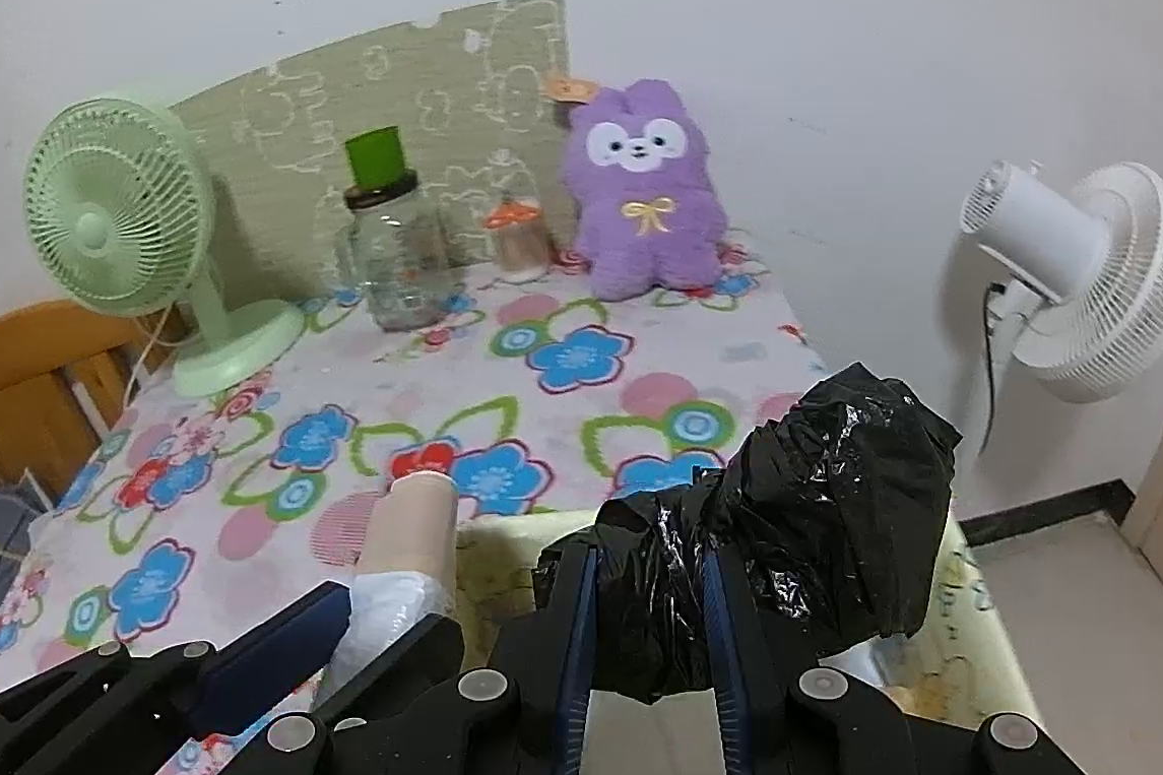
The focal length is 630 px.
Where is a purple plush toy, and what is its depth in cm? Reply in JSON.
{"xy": [634, 158], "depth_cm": 52.8}
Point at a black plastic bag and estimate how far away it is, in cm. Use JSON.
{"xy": [832, 502], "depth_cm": 11.1}
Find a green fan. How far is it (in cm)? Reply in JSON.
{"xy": [126, 250], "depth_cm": 38.3}
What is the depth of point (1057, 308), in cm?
57.2
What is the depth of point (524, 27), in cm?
53.4
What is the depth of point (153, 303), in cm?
44.3
